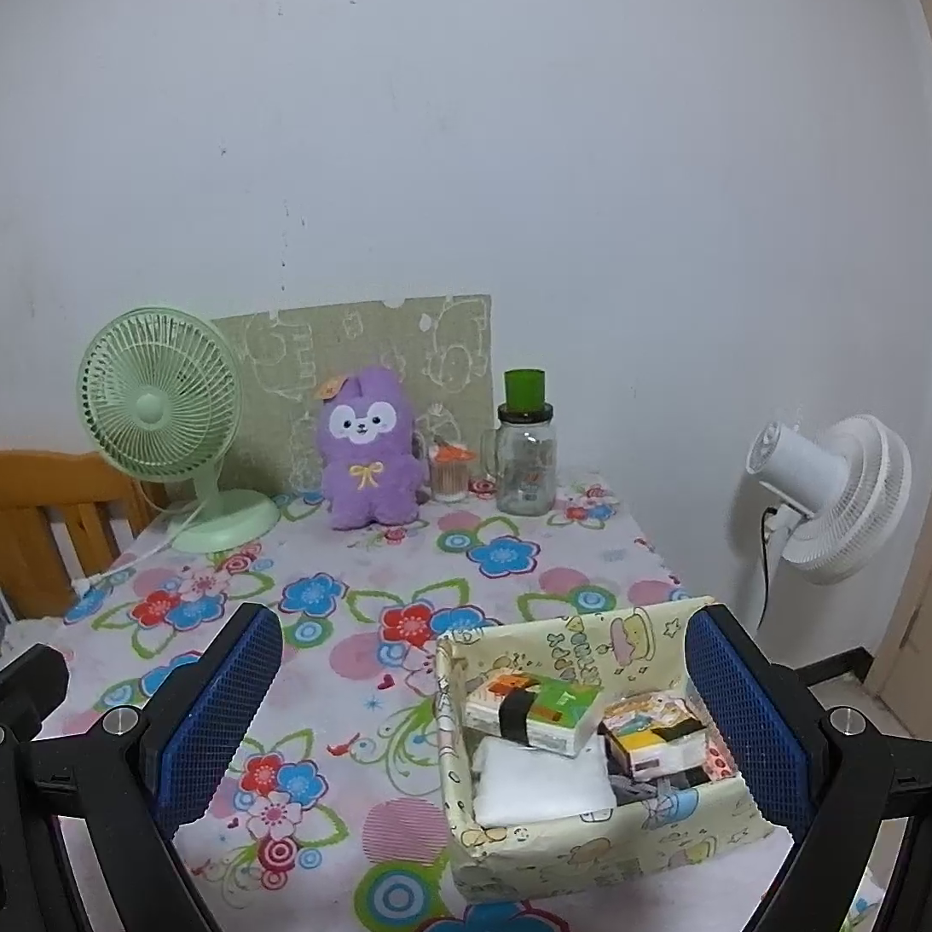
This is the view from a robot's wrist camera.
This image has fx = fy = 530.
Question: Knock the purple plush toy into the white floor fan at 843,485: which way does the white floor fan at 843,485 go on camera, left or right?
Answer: Right.

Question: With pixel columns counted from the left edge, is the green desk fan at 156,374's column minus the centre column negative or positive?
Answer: Negative.

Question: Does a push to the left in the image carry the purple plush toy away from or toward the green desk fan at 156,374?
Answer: Toward.

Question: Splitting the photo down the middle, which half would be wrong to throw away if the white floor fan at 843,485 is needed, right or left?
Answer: Right.

